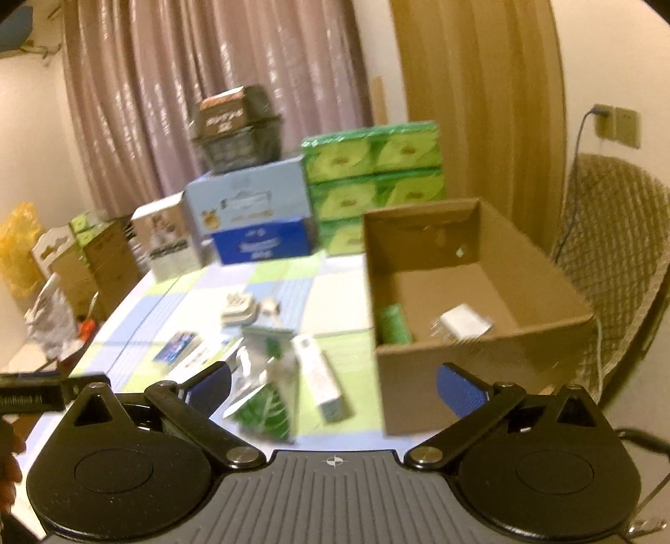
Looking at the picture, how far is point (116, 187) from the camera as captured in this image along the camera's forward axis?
1576mm

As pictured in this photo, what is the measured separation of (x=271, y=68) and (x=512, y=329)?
5.088 ft

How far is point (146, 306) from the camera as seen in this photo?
620 millimetres

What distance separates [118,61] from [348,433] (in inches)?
80.84

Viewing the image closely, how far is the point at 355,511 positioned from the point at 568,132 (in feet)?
3.419

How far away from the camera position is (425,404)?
0.268 meters

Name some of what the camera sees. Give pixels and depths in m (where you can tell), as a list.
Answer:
- green roll (393,324): 0.371 m
- wicker chair (619,259)
- foil pouch (264,401): 0.327 m
- cardboard box (469,360): 0.235 m
- white charger (462,324): 0.373 m

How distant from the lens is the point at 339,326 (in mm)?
477

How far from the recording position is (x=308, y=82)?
1299mm

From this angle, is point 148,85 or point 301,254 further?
point 148,85

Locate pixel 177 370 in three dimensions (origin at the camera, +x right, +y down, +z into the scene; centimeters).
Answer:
(-22.8, 11.8, 40.7)

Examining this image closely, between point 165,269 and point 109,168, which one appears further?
point 109,168

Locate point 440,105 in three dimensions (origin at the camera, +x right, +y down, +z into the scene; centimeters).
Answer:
(26.6, -46.0, 65.7)

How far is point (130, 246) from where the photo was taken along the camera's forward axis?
4.542 ft

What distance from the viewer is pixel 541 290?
31.2 cm

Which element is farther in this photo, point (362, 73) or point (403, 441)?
point (362, 73)

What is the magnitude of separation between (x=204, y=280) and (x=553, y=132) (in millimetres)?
1030

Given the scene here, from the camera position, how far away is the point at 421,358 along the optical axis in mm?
236
